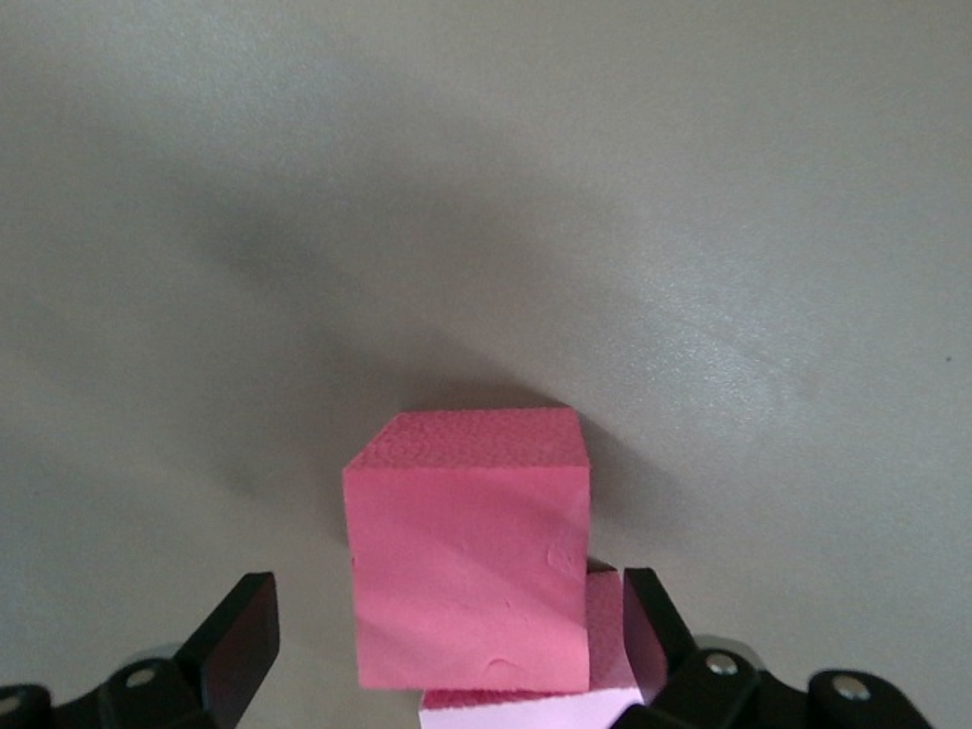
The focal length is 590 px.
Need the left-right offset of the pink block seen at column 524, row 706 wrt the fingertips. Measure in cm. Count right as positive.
1.9
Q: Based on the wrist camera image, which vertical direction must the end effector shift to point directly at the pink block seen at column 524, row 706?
down
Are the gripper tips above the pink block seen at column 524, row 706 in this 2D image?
yes
